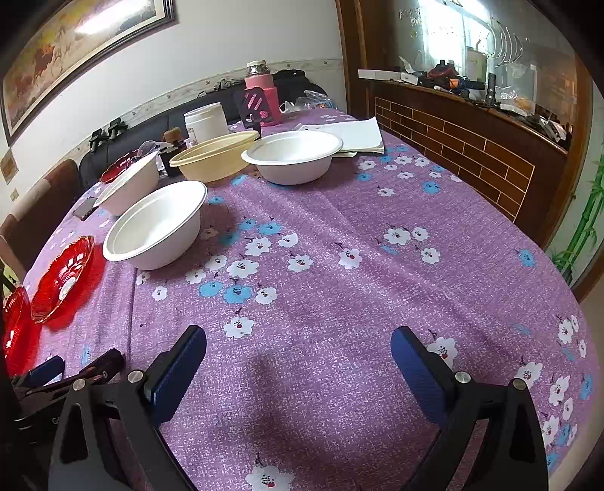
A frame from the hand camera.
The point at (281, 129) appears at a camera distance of 0.479 meters.
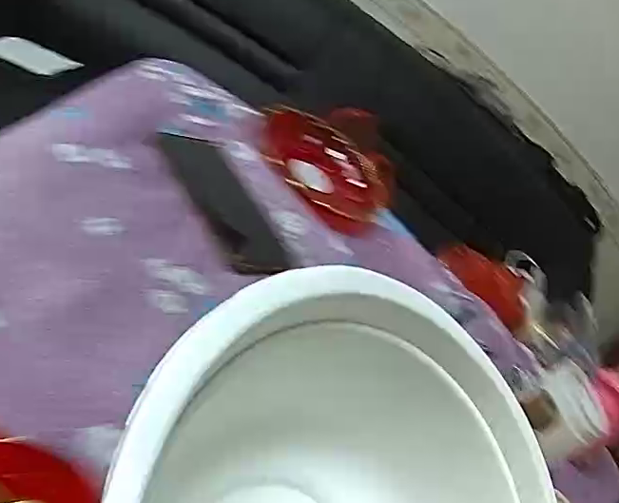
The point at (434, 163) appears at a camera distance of 1.511 meters.
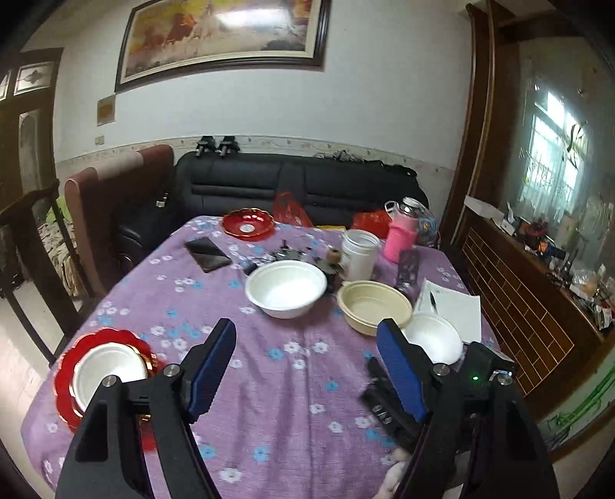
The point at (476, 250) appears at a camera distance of 1.108 meters.
